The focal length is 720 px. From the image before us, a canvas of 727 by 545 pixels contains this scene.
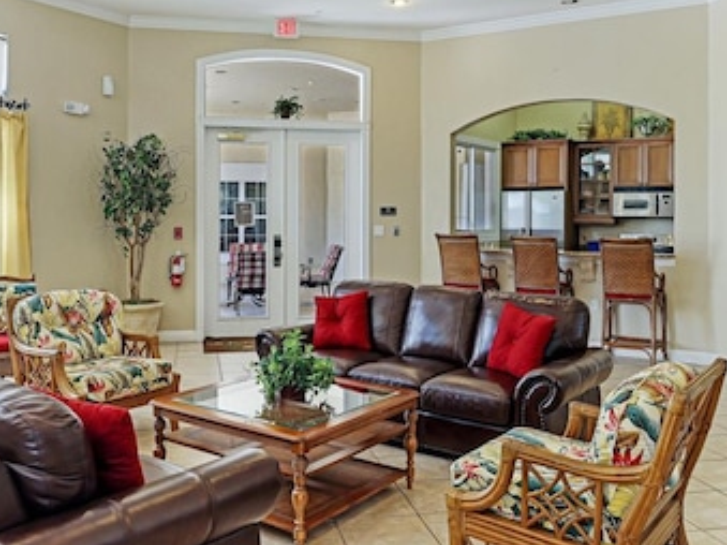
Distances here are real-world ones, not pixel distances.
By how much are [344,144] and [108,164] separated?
8.23 feet

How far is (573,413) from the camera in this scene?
3126mm

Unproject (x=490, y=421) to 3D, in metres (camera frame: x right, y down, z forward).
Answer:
(0.67, 0.79, 3.96)

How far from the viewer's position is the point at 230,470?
7.62 ft

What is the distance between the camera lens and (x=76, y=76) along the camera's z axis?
21.9 ft

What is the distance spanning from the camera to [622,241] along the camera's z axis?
650cm

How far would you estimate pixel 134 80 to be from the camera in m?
7.22

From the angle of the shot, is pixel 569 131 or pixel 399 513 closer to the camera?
pixel 399 513

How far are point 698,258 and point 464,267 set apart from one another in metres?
2.12

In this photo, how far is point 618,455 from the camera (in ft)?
8.01

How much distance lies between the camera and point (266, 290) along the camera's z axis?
792cm

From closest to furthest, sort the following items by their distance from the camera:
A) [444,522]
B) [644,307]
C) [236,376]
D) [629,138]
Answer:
[444,522] < [236,376] < [644,307] < [629,138]

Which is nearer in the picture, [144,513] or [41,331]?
[144,513]

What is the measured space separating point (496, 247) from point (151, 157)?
390 cm

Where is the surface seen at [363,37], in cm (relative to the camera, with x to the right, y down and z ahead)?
(0, -258, 772)

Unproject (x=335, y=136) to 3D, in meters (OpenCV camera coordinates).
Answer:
(-0.31, -1.51, 7.86)

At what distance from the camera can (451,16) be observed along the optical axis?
23.6ft

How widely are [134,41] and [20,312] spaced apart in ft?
12.7

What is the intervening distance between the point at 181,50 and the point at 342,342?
13.3 ft

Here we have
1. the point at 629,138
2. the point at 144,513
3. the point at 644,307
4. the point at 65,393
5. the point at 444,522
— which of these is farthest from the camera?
the point at 629,138

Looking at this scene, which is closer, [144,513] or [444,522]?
[144,513]

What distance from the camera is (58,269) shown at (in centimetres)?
669

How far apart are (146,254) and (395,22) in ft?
11.6
